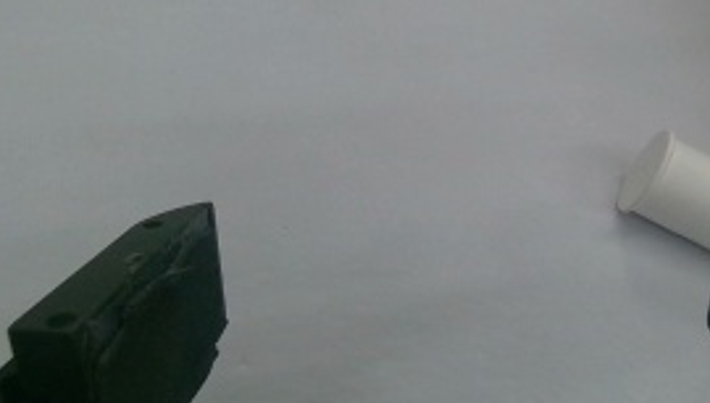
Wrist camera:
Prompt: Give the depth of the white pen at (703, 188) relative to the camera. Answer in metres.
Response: 0.151

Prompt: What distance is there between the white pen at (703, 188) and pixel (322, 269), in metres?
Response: 0.108

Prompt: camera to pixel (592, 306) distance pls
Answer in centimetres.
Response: 15.1

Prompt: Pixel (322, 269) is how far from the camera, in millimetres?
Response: 149

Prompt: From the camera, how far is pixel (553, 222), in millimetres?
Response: 165

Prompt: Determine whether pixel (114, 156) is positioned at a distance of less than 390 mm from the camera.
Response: yes

